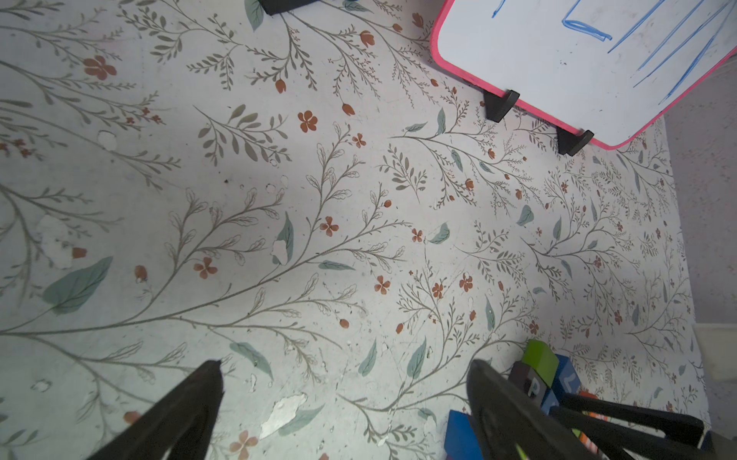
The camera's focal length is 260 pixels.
Input: How much lateral travel brings the tool tip in line with the green block at (538, 358)?
Output: 0.183m right
Input: Along the gripper's axis, how far is the green block at (538, 358) ahead of the jaws?
Output: about 0.111m
